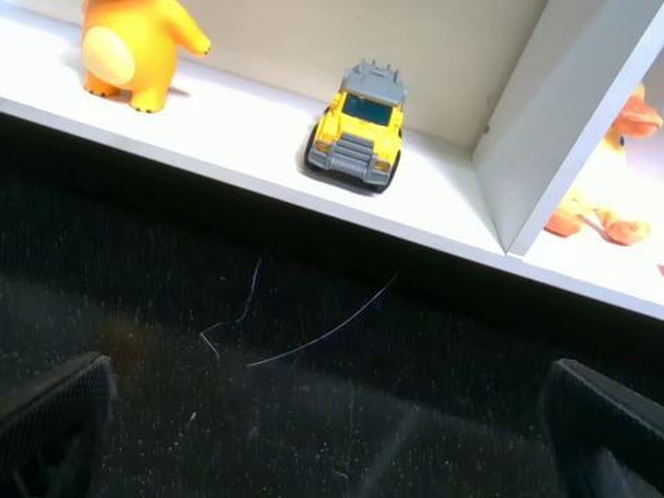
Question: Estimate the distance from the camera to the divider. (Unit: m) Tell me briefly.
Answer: The depth is 0.276 m.

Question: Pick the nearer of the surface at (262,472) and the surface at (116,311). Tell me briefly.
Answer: The surface at (262,472), by the look of it.

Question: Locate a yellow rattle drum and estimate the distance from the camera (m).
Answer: I can't answer that: there isn't a yellow rattle drum in the photo.

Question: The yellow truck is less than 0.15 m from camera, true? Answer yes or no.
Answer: no

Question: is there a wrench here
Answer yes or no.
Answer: no

